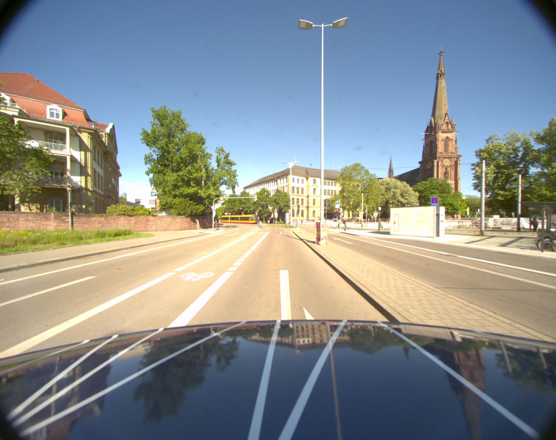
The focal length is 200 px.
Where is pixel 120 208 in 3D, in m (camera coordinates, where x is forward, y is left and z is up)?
(23.64, 19.18, 1.65)

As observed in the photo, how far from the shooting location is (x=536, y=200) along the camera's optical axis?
40047 mm

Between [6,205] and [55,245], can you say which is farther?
[6,205]

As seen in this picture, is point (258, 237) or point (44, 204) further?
point (44, 204)

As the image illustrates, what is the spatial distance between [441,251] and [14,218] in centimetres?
3370

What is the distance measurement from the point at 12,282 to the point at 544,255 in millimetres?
21117

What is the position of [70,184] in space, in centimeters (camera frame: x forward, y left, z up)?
(2673, 2860, 521)

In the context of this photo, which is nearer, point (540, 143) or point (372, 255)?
point (372, 255)

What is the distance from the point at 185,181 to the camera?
32.5 meters

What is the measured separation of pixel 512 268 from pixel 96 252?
18648mm

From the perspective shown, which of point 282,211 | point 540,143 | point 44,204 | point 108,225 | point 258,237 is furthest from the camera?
point 282,211

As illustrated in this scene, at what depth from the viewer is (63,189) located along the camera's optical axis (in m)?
28.3

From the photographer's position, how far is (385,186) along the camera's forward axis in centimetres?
6503

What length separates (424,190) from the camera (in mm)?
79480

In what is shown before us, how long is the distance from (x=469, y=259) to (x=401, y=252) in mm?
2566

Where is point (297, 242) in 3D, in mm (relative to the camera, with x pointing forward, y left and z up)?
(14405, -1339, -1490)

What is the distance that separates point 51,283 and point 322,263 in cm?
847

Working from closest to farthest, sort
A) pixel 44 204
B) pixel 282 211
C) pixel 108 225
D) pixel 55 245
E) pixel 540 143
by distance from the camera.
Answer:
pixel 55 245
pixel 108 225
pixel 44 204
pixel 540 143
pixel 282 211

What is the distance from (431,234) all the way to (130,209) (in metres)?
32.7

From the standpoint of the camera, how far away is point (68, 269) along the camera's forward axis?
24.4ft

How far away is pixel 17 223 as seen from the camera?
17.9 m

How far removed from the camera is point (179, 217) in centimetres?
2997

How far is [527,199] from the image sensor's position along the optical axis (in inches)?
1508
